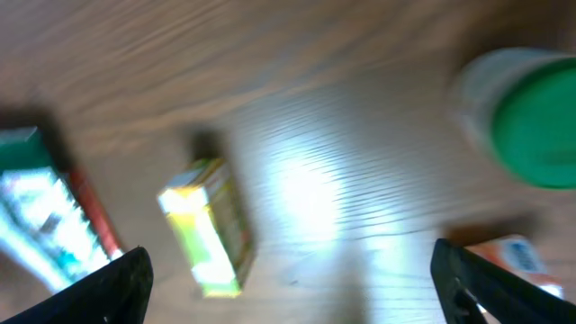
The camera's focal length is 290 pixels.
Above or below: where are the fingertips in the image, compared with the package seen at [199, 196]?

In the image, the fingertips are below the package seen at [199, 196].

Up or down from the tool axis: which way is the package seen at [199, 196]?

It's down.

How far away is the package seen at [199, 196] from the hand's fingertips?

The package seen at [199, 196] is 172 millimeters away.

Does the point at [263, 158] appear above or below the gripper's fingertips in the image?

The point at [263, 158] appears above the gripper's fingertips in the image.

